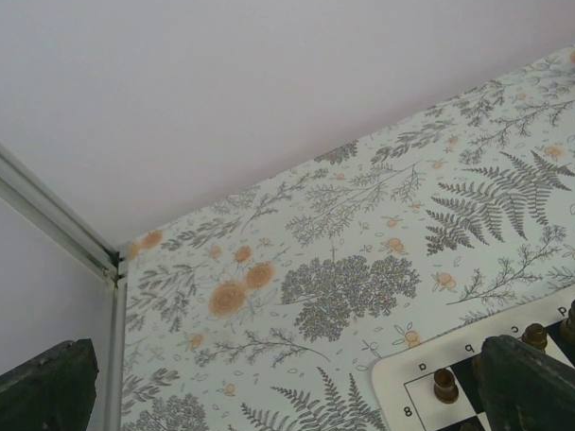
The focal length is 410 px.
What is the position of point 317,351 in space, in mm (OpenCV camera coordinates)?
(25, 117, 354)

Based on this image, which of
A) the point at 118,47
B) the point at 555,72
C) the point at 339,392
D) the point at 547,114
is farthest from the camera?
the point at 555,72

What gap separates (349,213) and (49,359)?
0.382 meters

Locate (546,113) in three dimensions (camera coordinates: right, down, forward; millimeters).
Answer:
(277, -109, 440)

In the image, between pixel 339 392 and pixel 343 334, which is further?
pixel 343 334

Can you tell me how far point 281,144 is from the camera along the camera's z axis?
0.509m

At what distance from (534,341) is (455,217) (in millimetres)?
146

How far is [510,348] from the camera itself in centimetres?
8.4

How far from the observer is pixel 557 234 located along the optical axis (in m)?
0.351

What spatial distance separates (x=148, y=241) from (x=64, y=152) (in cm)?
14.5

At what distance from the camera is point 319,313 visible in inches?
14.87

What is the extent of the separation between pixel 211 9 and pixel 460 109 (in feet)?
0.998

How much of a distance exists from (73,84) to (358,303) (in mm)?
353

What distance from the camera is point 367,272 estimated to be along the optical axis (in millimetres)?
389

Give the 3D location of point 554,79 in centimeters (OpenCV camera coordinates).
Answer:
(30.5, -15.5, 46.9)

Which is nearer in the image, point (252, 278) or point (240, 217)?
point (252, 278)

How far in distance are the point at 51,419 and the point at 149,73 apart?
0.397 meters

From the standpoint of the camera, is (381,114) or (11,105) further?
(381,114)

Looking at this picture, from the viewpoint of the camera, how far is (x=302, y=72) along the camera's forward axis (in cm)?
45.3

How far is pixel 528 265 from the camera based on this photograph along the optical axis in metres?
0.343

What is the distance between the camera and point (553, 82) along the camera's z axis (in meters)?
0.466

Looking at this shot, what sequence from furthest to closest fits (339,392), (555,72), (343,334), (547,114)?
(555,72) → (547,114) → (343,334) → (339,392)

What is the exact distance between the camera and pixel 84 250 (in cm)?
51.8
